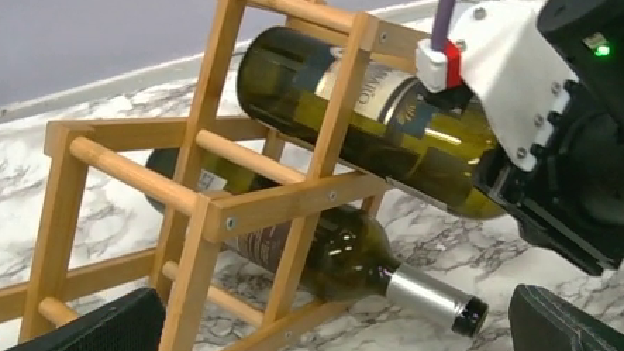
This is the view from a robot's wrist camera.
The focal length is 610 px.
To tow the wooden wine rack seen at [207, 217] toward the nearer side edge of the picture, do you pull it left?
yes
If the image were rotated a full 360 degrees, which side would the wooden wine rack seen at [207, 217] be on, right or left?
left
